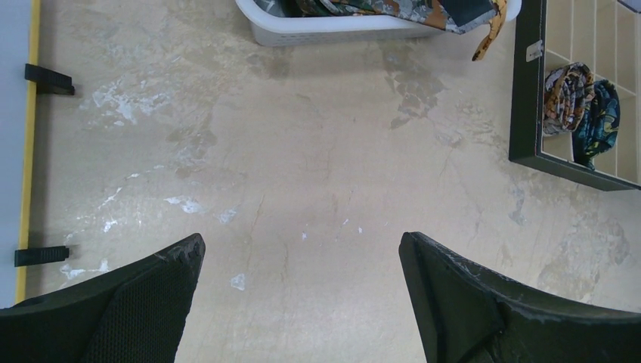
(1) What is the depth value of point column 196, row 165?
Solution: 33.4 cm
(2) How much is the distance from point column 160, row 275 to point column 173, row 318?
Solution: 2.0 cm
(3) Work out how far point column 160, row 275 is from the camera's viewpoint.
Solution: 10.8 cm
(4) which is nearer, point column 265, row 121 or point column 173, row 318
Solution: Point column 173, row 318
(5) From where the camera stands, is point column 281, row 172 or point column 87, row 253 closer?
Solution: Point column 87, row 253
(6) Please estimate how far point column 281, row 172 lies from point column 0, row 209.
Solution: 23.4 cm
